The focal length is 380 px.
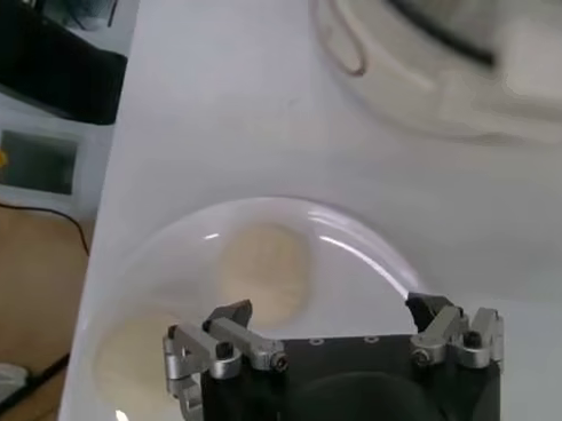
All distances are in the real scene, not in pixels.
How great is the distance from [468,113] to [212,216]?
0.693 ft

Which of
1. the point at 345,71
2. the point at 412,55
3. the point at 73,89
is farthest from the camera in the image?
the point at 73,89

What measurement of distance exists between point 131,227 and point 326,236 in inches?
6.86

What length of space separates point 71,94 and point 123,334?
67.3 centimetres

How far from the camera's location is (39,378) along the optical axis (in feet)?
2.85

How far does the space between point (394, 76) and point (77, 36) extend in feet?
2.64

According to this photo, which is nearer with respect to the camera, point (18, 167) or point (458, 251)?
point (458, 251)

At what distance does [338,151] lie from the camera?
1.157 feet

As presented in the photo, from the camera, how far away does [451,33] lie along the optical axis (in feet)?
0.66

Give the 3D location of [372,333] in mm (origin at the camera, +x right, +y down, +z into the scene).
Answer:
(81, 109, 329)

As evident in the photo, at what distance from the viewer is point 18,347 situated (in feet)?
3.64

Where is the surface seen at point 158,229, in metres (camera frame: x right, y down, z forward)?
(-0.108, 0.017, 0.347)

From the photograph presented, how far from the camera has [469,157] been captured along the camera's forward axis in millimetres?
349

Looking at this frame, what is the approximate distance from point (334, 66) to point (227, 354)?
298mm

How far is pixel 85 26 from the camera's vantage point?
944 mm

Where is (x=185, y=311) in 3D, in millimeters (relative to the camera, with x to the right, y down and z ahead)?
(-81, 87, 333)

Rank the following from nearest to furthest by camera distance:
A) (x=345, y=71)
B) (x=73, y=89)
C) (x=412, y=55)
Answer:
(x=412, y=55) → (x=345, y=71) → (x=73, y=89)

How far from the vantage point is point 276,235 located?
0.33 m

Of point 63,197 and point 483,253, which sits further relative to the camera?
point 63,197

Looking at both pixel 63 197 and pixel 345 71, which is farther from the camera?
pixel 63 197

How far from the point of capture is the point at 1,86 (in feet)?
2.42

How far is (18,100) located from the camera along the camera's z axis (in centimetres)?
80.7

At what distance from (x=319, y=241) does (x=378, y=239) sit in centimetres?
5.2
